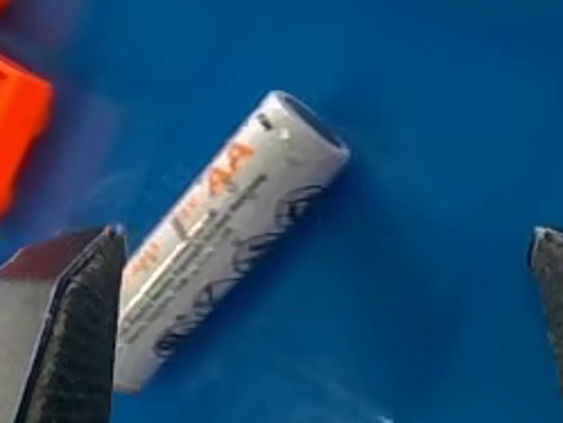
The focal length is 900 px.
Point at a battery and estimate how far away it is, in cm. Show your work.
Pixel: (229, 238)
Endpoints: (169, 210), (242, 277)
Size in the image = √((242 − 169)² + (277 − 210)²) = 99 px
Actual size ≈ 1.5 cm
Depth = focal length × actual size / size in the image = 900 × 1.5 / 99 = 13.6 cm
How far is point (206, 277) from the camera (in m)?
0.135
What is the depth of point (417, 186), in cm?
12.6
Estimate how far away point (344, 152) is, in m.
0.132
